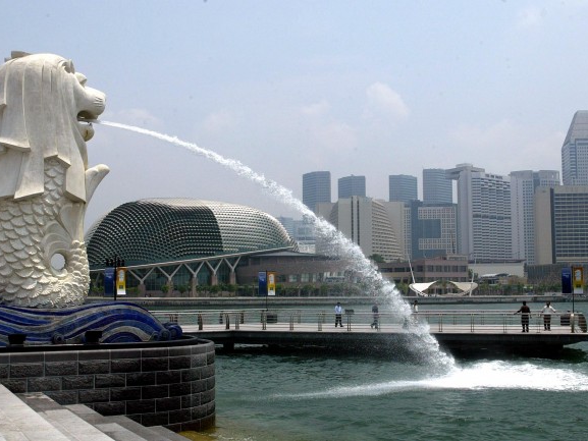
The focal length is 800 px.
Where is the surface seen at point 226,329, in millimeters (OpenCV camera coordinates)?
(-2654, 4305, 31761)

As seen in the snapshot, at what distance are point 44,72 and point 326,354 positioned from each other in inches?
639

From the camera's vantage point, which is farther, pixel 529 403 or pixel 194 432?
pixel 529 403

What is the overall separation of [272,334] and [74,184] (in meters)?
14.8

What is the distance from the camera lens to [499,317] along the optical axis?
3002 cm

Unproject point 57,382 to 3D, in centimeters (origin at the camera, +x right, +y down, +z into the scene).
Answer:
(-371, 254, 1266)

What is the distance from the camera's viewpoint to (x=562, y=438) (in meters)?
14.9

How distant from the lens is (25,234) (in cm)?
1668

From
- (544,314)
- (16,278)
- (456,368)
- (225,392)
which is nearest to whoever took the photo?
(16,278)

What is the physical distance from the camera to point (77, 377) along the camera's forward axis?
12.8 m

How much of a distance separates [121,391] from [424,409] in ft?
23.7

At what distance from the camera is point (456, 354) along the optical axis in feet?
93.1

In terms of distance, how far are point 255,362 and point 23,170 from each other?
44.7ft

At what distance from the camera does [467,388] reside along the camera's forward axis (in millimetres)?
20256

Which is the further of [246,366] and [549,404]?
[246,366]

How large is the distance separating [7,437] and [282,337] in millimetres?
22544

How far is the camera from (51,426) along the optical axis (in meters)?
9.10

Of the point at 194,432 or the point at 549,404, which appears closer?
the point at 194,432

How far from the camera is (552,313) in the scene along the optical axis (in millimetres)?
29286

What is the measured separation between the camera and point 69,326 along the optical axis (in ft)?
51.2

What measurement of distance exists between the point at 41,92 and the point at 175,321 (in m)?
16.9

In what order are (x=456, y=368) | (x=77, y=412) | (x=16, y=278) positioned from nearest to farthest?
(x=77, y=412)
(x=16, y=278)
(x=456, y=368)

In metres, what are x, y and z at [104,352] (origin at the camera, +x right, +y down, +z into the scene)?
(-3.10, 2.17, 13.18)
